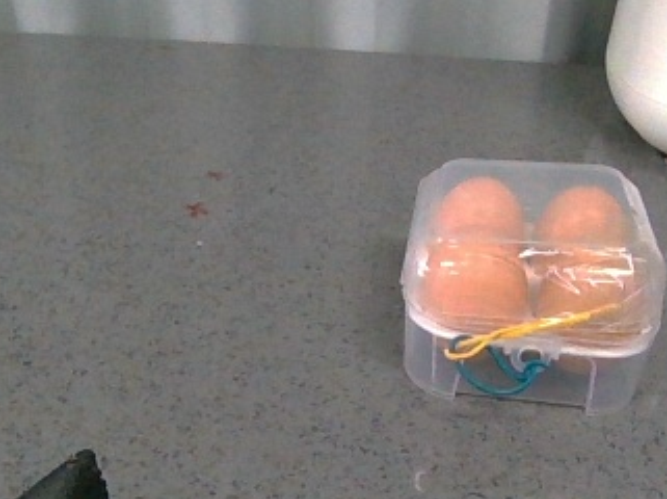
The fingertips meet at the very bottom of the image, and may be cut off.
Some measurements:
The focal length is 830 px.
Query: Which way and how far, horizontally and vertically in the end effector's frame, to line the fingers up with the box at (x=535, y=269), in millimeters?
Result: The gripper should go 55 mm to the right and 74 mm down.
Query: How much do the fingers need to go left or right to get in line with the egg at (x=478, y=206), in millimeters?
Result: Maybe 40 mm to the right.
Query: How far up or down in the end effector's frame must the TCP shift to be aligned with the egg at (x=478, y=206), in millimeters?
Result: The up/down move of the end effector in its own frame that lines it up with the egg at (x=478, y=206) is 70 mm down.
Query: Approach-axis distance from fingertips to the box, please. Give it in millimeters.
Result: Roughly 199 mm.
